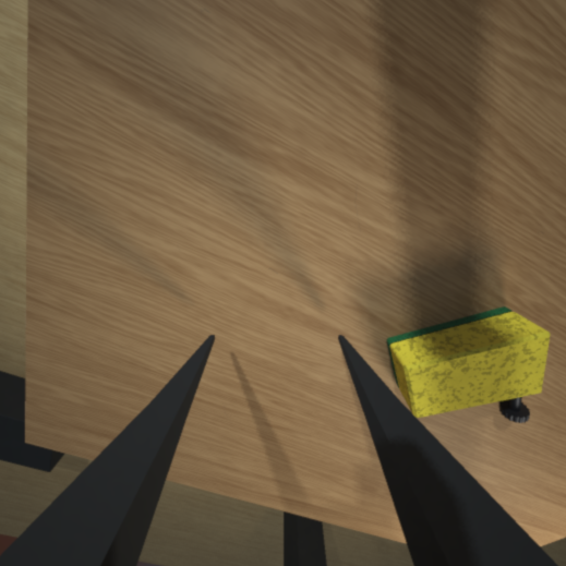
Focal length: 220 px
Question: What is the depth value of the spot at pixel (43, 76)?
Answer: ~11.4 cm

Question: What distance separates the bolt at (515, 410) from the camera?
Answer: ~20.2 cm

Question: Am I right that the spot at pixel (211, 49) is closer to the camera than the sponge at (469, 361), or not? (Y/N)
Answer: Y

